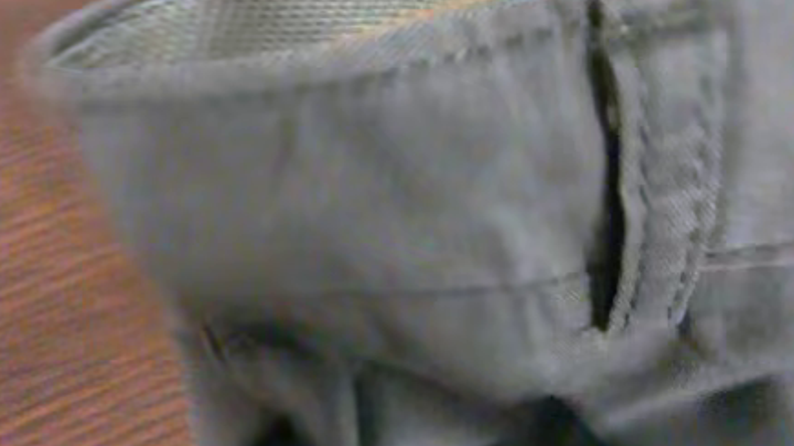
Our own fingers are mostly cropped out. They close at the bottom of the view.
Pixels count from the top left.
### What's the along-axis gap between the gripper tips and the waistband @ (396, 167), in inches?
About 1.3 in.

